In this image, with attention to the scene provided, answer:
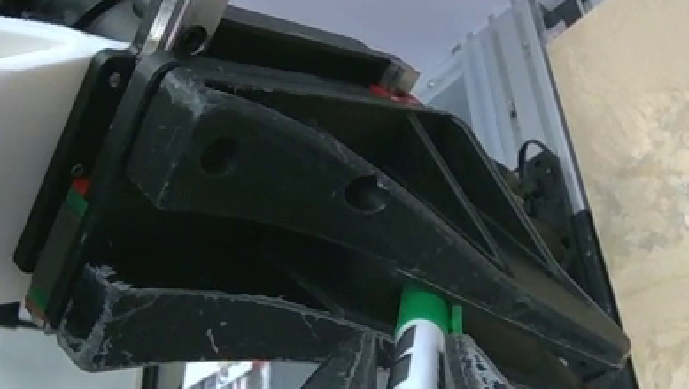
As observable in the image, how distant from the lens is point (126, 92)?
143mm

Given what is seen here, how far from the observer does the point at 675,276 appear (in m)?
0.494

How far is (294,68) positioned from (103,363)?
7.8cm

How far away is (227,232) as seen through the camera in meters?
0.167

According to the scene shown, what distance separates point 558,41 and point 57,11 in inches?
22.01

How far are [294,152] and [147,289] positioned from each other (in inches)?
1.53

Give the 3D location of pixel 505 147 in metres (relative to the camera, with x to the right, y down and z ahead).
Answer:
(0.144, -0.042, 0.674)

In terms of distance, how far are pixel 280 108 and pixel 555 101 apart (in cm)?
53.0

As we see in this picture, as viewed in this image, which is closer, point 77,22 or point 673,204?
point 77,22

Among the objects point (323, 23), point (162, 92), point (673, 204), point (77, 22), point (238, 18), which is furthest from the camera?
point (323, 23)

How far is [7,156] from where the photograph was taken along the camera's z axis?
14.1cm

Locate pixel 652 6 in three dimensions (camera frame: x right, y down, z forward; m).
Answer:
(0.250, -0.153, 0.605)

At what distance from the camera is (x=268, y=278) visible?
16.8 centimetres

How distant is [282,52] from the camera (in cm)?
17.9

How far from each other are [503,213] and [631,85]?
17.23 inches

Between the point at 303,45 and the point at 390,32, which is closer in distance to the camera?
the point at 303,45

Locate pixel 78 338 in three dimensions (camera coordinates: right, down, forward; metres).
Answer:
(-0.051, 0.028, 0.153)

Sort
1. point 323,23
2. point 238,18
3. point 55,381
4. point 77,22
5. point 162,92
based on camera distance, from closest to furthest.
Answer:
point 162,92, point 238,18, point 77,22, point 323,23, point 55,381

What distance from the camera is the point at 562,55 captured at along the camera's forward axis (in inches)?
26.35

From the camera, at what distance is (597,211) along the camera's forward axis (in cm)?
56.9

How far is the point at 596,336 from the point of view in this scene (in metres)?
0.177

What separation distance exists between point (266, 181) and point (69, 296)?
45 millimetres

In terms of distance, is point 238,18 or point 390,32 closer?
point 238,18
